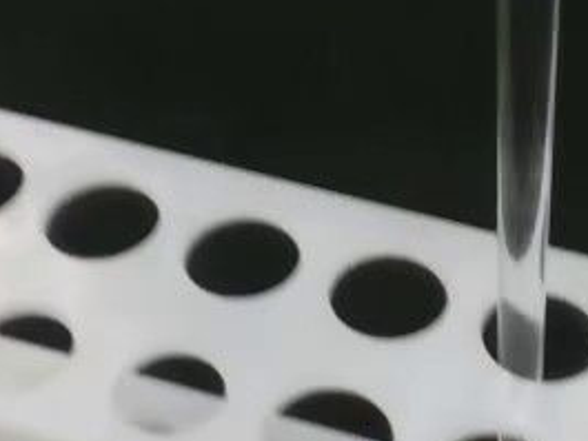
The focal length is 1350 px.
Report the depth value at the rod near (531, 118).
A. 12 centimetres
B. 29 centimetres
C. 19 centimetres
C
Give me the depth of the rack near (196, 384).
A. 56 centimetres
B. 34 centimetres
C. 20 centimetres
B
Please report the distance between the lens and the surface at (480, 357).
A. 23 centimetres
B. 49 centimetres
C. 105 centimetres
A
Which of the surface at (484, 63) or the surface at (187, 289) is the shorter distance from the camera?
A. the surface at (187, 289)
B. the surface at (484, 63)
A
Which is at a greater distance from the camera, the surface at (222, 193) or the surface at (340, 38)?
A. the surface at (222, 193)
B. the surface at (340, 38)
B
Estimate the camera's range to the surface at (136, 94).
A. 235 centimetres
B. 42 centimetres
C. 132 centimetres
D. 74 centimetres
B
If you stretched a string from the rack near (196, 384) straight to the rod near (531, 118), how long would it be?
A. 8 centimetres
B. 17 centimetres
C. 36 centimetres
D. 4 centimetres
B
